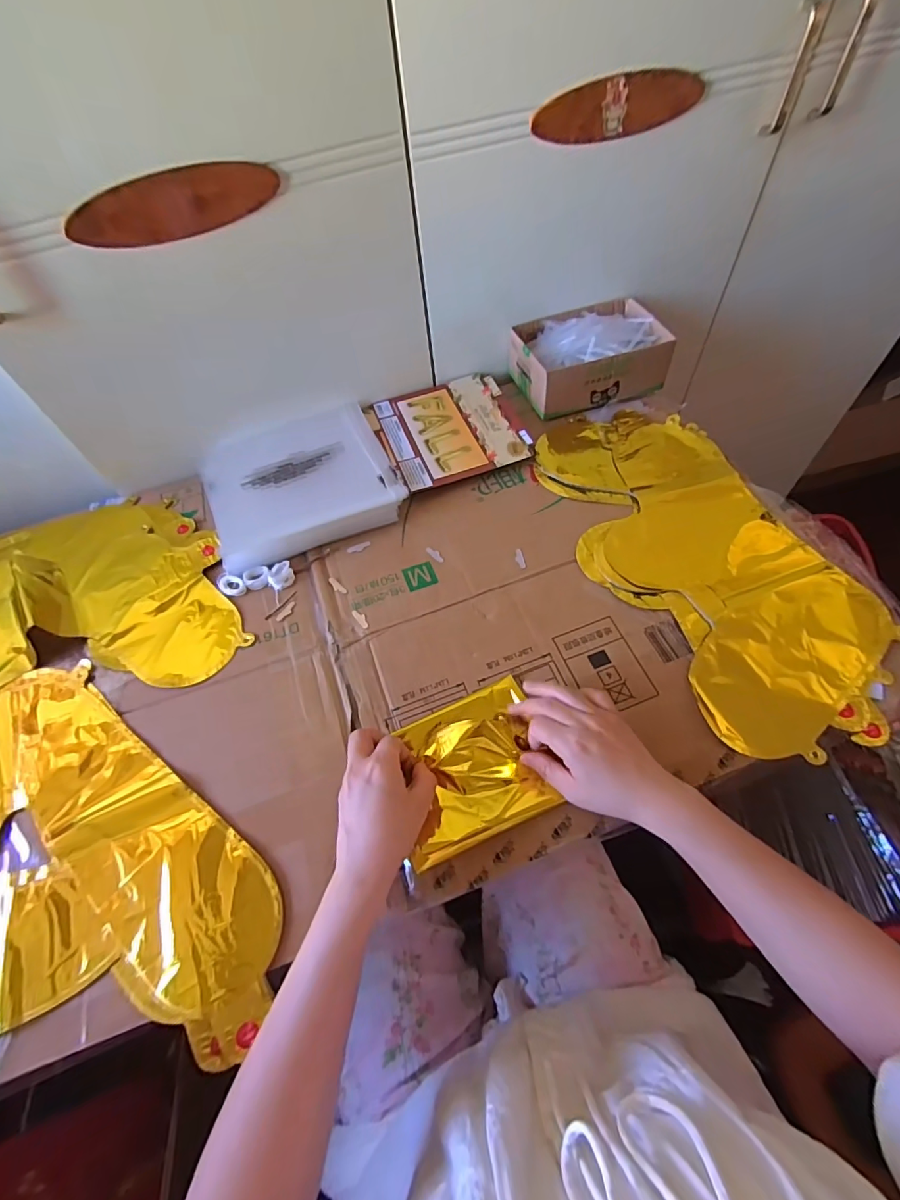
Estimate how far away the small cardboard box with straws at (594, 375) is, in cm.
66.5
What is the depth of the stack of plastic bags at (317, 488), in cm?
60.7
